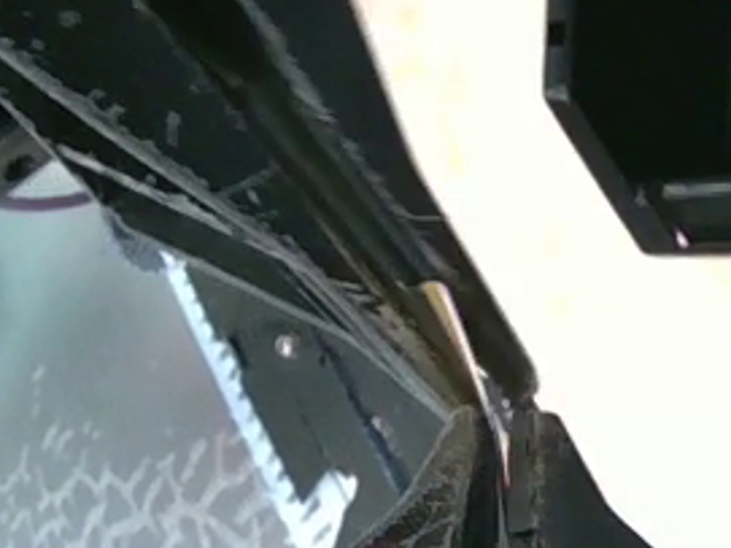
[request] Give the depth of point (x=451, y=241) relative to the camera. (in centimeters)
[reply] 17.0 cm.
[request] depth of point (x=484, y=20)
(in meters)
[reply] 0.425 m.
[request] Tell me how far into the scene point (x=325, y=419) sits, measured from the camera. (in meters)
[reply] 0.476 m.
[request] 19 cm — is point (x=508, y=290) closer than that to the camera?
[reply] No.
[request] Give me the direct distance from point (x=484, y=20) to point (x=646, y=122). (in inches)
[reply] 4.9 in.
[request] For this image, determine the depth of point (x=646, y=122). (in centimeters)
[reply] 31.7 cm.
